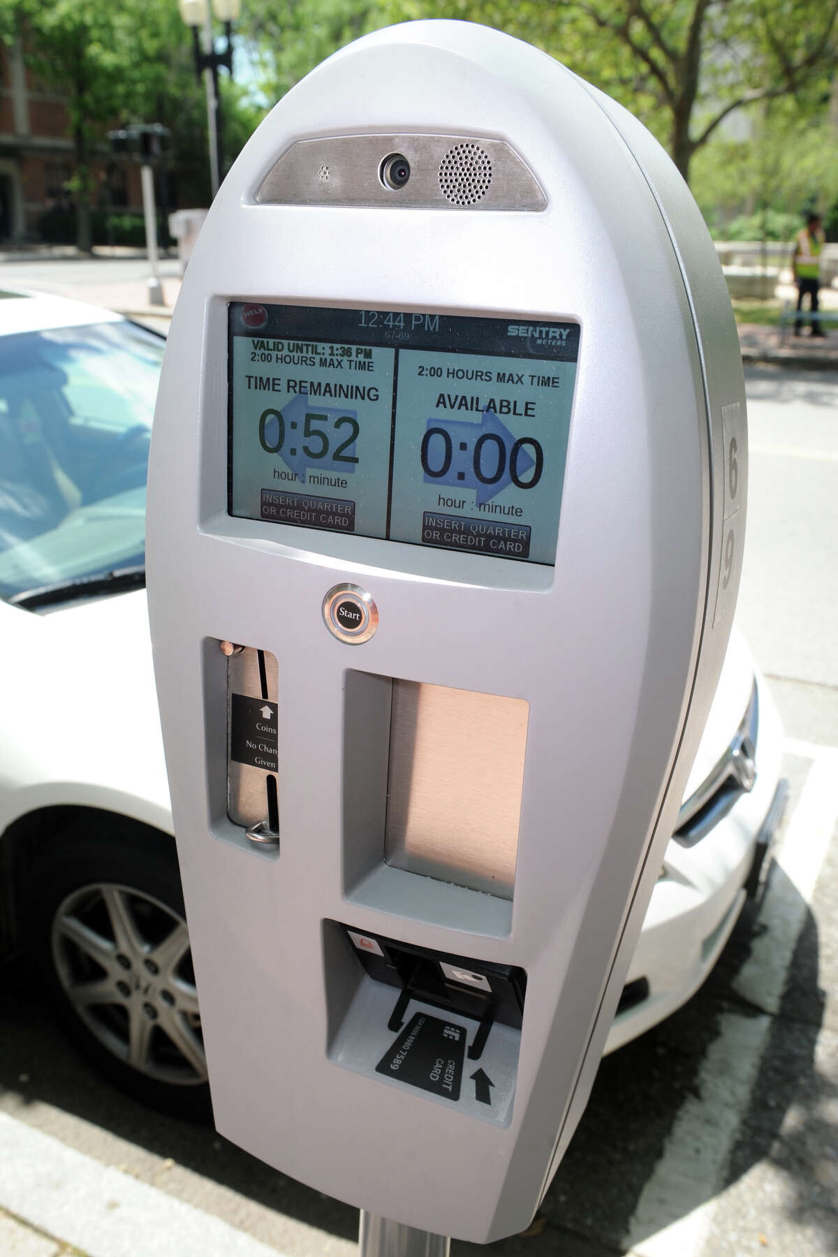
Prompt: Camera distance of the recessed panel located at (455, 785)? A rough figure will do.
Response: about 80 cm

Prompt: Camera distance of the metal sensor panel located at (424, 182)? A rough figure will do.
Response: about 73 cm

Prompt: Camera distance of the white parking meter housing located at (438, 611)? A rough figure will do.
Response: about 74 cm

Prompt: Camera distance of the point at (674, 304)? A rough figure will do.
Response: about 70 cm

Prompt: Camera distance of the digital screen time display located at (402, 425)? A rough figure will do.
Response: about 76 cm

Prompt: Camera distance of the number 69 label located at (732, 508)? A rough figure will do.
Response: about 75 cm

